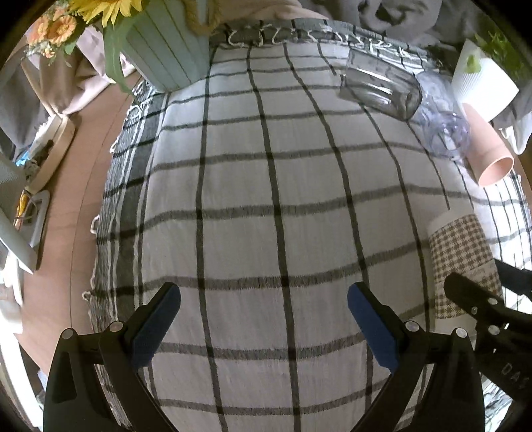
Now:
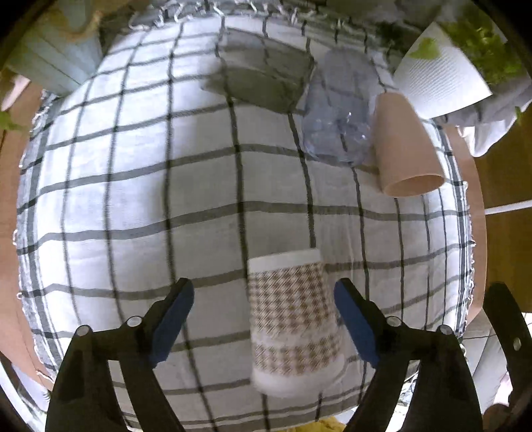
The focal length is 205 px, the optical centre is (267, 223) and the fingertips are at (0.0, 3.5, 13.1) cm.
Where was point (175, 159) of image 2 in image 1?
[339, 146]
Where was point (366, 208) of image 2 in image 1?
[471, 195]
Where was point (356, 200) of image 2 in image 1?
[464, 188]
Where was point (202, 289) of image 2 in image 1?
[384, 264]
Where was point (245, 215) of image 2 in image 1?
[407, 195]
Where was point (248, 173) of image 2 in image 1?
[401, 163]
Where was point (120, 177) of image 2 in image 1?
[283, 156]
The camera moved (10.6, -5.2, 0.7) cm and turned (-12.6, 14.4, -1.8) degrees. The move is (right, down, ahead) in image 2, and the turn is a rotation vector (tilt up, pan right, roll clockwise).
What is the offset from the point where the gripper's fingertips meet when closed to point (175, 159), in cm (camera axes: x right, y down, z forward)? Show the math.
In image 1: (339, 146)
Lens distortion: too large to triangulate
Estimated depth: about 15.6 cm
Right of the camera: about -7.9 cm
Down from the camera: about -5.5 cm
Offset = (right, down, depth) - fingertips = (-7.9, -5.5, 15.6) - (0.0, 3.5, 13.1) = (-7.9, -9.0, 2.5) cm
Would the fingertips close on that exact spot? no
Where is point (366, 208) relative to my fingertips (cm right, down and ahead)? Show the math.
In image 1: (471, 195)
Lens distortion: too large to triangulate
Estimated depth: about 19.1 cm
Right of the camera: about 10.1 cm
Down from the camera: about -1.5 cm
Offset = (right, down, depth) - fingertips = (10.1, -1.5, 19.1) - (0.0, 3.5, 13.1) = (10.1, -5.0, 6.0) cm
Would the fingertips close on that exact spot? no
